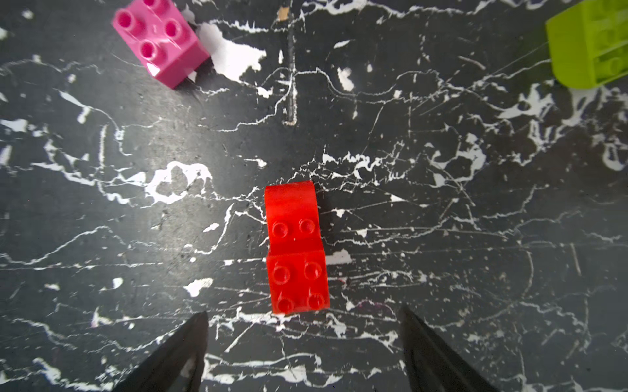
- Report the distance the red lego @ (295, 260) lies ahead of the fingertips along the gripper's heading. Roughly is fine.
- 3 cm.
